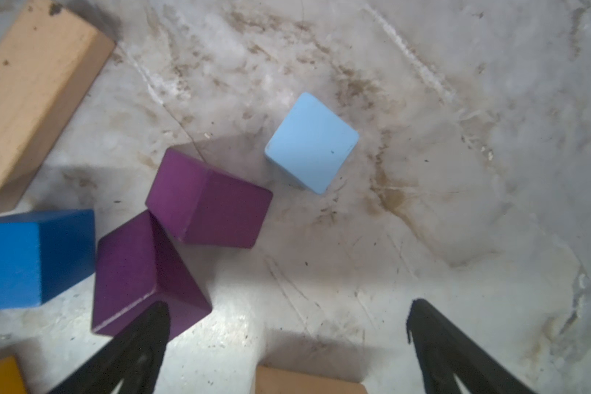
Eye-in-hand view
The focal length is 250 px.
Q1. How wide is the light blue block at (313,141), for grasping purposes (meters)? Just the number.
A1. 0.029

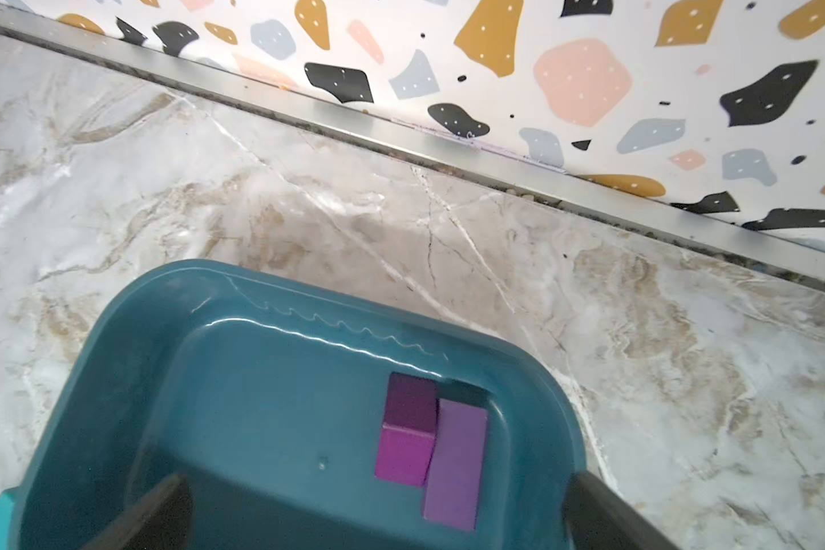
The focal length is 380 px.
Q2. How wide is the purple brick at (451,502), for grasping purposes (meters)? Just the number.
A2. 0.028

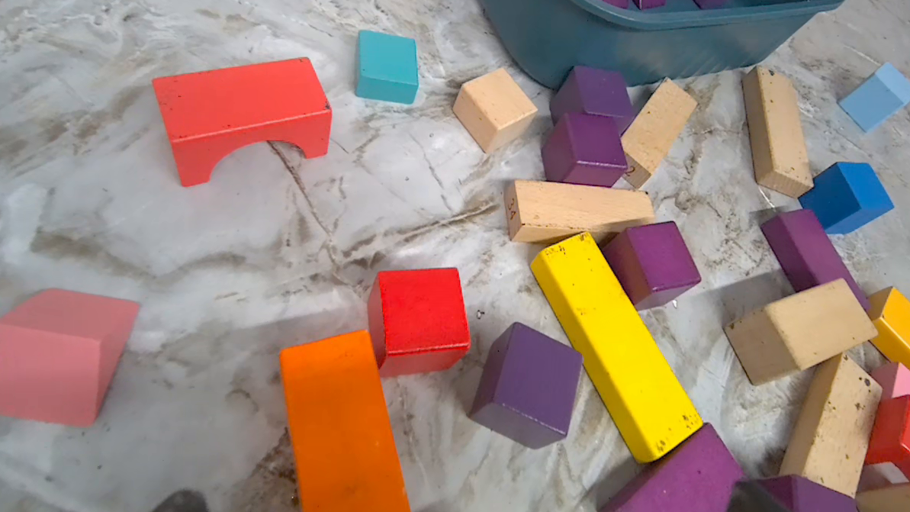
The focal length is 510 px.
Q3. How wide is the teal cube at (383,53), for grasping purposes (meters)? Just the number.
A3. 0.028

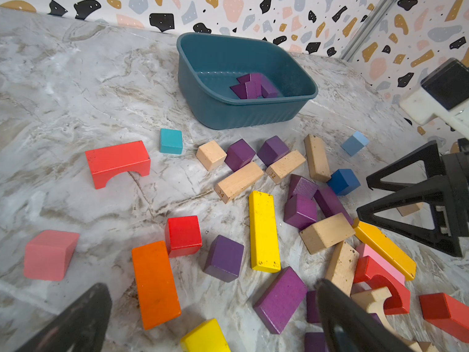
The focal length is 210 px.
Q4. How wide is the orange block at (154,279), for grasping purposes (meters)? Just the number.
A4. 0.029

